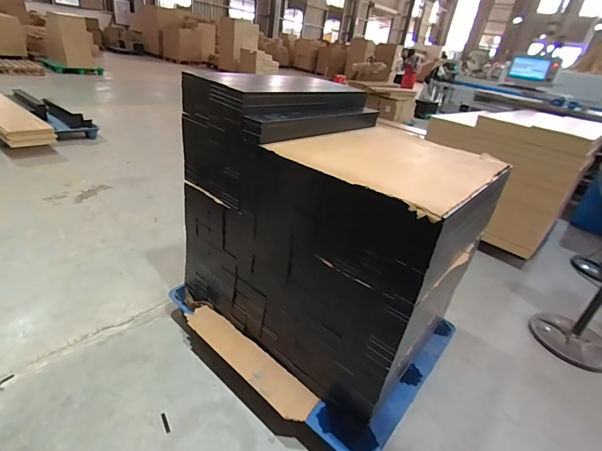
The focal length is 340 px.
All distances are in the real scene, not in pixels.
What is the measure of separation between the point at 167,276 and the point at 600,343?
2340 mm

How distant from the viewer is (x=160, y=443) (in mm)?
1220

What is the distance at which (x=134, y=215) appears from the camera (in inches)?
95.50

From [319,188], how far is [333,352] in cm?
58.2

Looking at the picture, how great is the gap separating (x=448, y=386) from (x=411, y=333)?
266mm

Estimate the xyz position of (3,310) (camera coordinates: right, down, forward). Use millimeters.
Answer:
(-1433, 410, 1630)

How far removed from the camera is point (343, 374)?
1.18 m

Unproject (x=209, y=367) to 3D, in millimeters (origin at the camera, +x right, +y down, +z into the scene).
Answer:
(-401, 620, 1492)

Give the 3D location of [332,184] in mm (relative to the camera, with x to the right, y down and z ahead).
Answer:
(88, -115, 958)

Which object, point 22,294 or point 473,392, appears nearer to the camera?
point 473,392

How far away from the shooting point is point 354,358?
112.2 cm

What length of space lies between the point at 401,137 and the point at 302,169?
610mm

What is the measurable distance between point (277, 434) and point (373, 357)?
0.54 metres

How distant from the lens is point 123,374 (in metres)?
1.42

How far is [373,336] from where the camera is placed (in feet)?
3.41

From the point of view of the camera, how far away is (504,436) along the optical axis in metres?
1.41

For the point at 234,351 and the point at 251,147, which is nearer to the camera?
the point at 251,147

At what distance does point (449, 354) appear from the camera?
1.60 metres

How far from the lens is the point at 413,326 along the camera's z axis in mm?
1675

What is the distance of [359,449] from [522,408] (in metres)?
0.77

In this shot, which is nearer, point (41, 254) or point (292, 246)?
point (292, 246)

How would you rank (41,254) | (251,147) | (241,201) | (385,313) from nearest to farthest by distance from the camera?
(385,313) → (251,147) → (241,201) → (41,254)

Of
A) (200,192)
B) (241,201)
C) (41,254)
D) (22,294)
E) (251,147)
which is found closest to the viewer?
(251,147)
